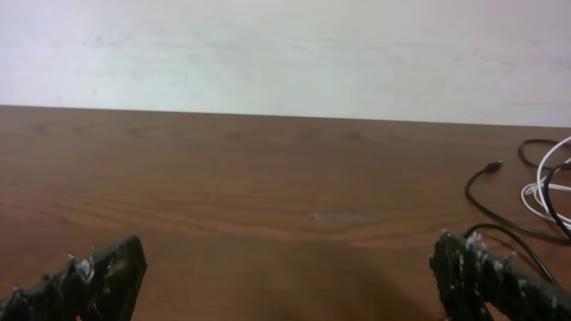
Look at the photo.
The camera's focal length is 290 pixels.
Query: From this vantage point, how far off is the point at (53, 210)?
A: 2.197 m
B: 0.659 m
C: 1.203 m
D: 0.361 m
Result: D
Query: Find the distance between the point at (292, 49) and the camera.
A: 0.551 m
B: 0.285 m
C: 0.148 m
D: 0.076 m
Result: A
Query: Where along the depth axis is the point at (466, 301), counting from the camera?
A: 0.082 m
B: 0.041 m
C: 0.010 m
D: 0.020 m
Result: A
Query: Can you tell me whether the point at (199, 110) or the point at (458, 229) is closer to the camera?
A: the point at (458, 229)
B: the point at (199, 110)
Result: A
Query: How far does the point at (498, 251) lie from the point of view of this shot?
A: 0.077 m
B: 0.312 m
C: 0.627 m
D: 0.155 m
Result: B
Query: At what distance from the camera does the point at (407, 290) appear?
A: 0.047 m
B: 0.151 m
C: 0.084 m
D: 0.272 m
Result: D
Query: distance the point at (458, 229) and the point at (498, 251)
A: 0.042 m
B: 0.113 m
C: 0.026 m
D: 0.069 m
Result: A
